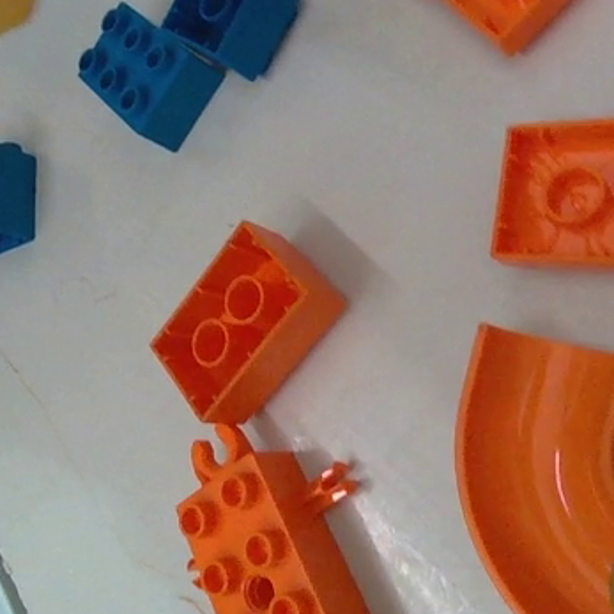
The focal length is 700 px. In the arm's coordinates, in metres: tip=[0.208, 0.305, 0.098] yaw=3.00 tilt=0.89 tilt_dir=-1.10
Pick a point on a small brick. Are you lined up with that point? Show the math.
Small brick: at (246, 317)
Where the gripper would land if it went straight down: (454, 520)
Gap right in the image ≈ -0.057 m
Gap up in the image ≈ 0.051 m
Image right, in the arm's axes = (cos(yaw), sin(yaw)) = (cos(3.00), sin(3.00)) = (-0.990, 0.141)
Image up, in the arm's axes = (-sin(yaw), cos(yaw)) = (-0.141, -0.990)
Move = gap right × image right + gap up × image up = -0.057 × (-0.990, 0.141) + 0.051 × (-0.141, -0.990) = (0.049, -0.059) m
New position = tip + move = (0.208, 0.305) + (0.049, -0.059) = (0.257, 0.246) m
Distance to move = √(0.049² + (-0.059)²) = 0.077 m
Lined up (within 0.02 m)? 0.077 ≥ 0.02, so no
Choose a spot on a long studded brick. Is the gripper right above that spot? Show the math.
Long studded brick: at (308, 606)
Where the gripper would land if it went straight down: (454, 520)
Gap right in the image ≈ -0.037 m
Gap up in the image ≈ -0.021 m
Image right, in the arm's axes = (cos(yaw), sin(yaw)) = (cos(3.00), sin(3.00)) = (-0.990, 0.141)
Image up, in the arm's axes = (-sin(yaw), cos(yaw)) = (-0.141, -0.990)
Move = gap right × image right + gap up × image up = -0.037 × (-0.990, 0.141) + (-0.021) × (-0.141, -0.990) = (0.040, 0.016) m
New position = tip + move = (0.208, 0.305) + (0.040, 0.016) = (0.248, 0.321) m
Distance to move = √(0.040² + 0.016²) = 0.043 m
Lined up (within 0.02 m)? 0.043 ≥ 0.02, so no
